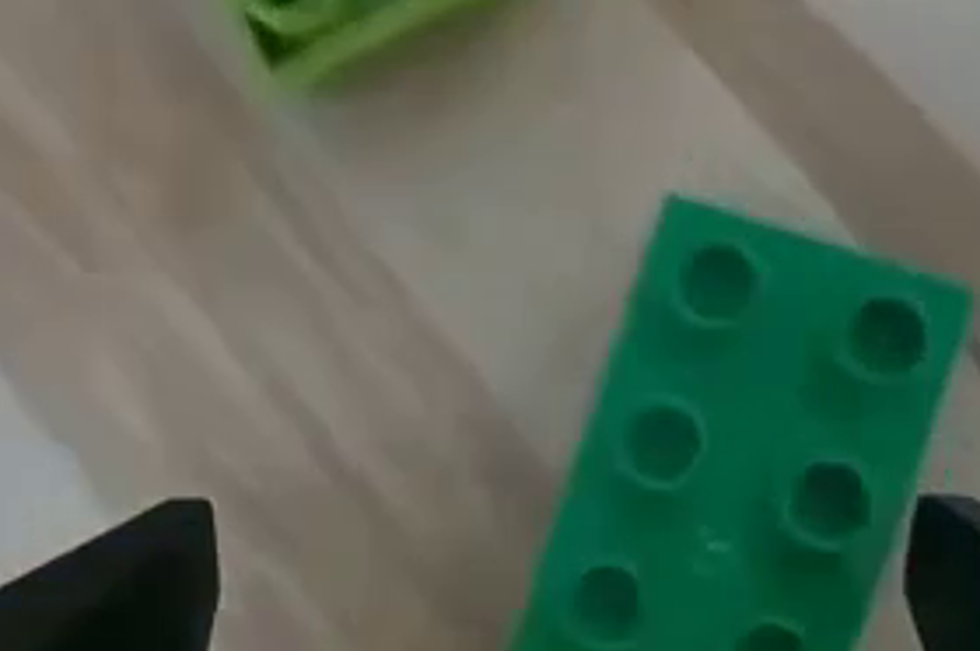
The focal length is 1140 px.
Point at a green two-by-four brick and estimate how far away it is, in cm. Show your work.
Position in the image: (743, 477)
Opposite edges: (569, 497), (871, 600)
Size in pixels = √((871 − 569)² + (600 − 497)²) = 319 px
True size ≈ 3.0 cm
Distance from the camera = focal length × true size / size in pixels = 1140 × 3.0 / 319 = 10.7 cm
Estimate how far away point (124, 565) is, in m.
0.087
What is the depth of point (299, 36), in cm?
11.9
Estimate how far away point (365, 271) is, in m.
0.137
